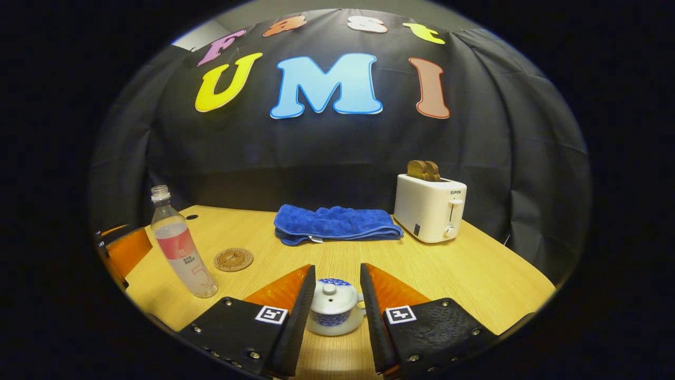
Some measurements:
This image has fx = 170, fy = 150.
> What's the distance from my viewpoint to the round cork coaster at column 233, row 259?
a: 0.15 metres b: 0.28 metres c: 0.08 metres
b
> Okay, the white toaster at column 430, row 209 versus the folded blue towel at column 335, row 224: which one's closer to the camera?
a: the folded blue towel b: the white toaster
b
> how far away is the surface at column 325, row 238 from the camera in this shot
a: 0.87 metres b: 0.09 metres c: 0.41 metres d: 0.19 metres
c
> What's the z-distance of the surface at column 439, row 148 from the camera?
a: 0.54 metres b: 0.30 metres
a
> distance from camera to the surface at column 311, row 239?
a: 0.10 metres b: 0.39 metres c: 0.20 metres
b
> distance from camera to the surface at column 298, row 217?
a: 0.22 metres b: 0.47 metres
b
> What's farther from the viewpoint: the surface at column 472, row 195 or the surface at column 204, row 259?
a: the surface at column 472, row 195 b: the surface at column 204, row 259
a
